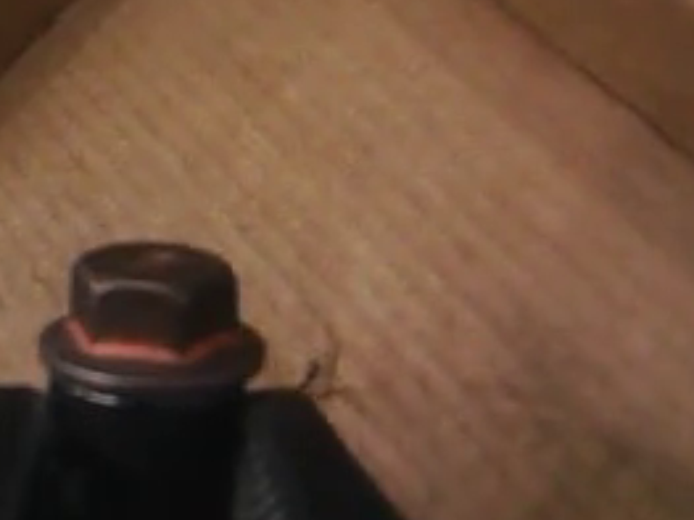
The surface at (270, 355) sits 190 mm from the camera.
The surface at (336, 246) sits 191 mm from the camera.
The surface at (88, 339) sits 107 mm from the camera.
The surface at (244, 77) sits 202 mm from the camera.
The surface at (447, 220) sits 187 mm from the camera.
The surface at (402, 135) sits 192 mm from the camera.
